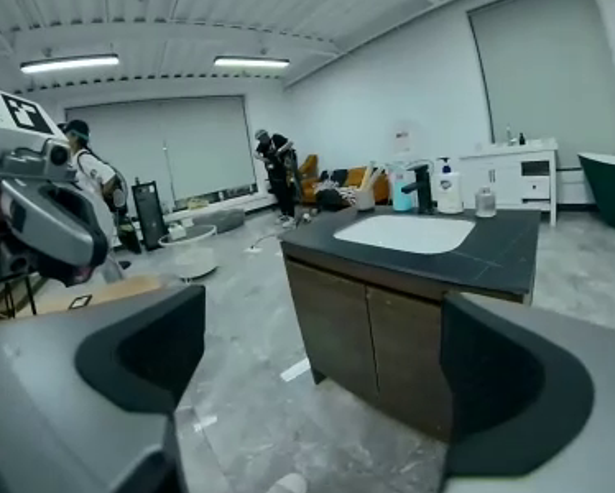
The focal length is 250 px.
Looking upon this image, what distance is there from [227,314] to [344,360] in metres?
1.221

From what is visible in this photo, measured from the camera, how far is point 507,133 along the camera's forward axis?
2.164 m

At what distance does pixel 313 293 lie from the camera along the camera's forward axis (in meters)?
0.915

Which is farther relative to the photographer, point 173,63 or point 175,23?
point 173,63

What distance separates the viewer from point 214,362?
1.437 metres

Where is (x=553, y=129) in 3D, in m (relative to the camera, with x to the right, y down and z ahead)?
(2.752, -1.105, 1.804)

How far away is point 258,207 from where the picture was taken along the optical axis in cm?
526.3

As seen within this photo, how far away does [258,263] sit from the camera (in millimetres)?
2756

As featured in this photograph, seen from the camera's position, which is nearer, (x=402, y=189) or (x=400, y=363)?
(x=400, y=363)

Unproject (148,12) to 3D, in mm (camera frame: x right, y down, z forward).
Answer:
(-1809, -2342, 1639)

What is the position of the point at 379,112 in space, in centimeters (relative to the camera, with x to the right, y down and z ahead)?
(115.3, -210.0, 345.1)

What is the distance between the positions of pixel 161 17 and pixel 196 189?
326.9 centimetres

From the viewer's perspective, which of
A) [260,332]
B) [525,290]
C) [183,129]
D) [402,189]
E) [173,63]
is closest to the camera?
[525,290]

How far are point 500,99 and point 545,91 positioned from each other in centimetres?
54.7

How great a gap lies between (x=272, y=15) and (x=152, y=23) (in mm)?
1503

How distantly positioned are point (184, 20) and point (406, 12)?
2.952m

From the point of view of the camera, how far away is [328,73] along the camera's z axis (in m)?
3.928

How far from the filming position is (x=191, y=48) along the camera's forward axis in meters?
2.748

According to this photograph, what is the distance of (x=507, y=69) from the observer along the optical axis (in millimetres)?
1885

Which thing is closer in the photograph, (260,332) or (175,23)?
(260,332)

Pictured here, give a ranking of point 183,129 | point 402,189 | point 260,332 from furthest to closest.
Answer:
point 183,129, point 260,332, point 402,189

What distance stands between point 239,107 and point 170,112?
4.827 ft

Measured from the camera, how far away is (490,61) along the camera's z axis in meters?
1.980
